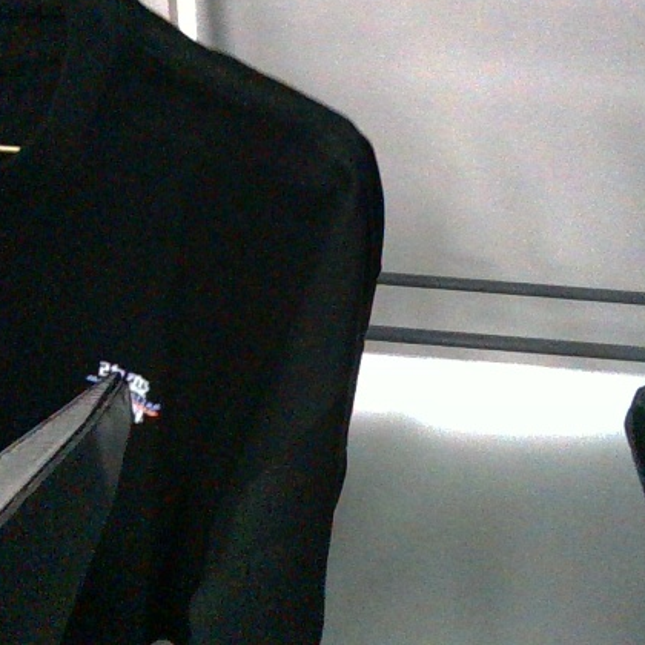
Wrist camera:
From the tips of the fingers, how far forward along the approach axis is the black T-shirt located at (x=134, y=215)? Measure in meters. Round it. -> Approximately 0.16 m.
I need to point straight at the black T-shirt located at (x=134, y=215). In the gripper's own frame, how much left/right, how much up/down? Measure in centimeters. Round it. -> The in-plane displacement from the gripper axis to the black T-shirt located at (x=134, y=215) amounts to 9 cm left and 4 cm down.
